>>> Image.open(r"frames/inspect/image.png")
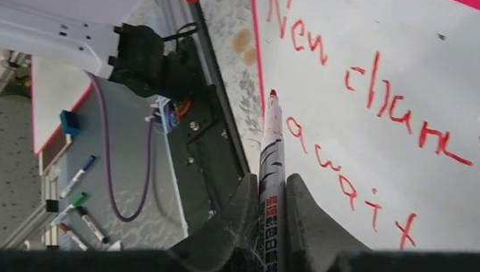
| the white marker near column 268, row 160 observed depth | 151 mm. |
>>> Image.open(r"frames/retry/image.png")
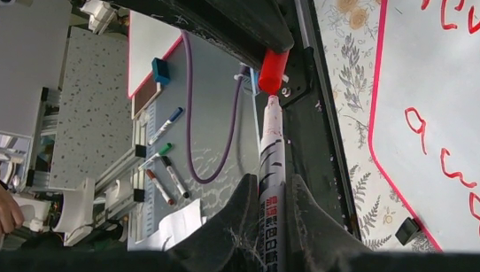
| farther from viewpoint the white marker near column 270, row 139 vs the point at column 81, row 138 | The point at column 81, row 138. |
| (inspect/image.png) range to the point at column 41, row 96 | 1115 mm. |
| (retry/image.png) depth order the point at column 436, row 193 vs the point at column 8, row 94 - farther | The point at column 8, row 94. |
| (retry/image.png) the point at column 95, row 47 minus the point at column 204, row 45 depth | 1737 mm. |
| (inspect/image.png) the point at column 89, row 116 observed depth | 897 mm. |
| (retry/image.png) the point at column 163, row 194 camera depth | 771 mm. |
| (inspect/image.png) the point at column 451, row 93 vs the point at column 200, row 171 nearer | The point at column 451, row 93. |
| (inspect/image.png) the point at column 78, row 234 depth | 788 mm. |
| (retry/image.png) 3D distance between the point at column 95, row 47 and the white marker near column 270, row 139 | 2617 mm. |
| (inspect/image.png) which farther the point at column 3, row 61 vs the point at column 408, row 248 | The point at column 3, row 61. |
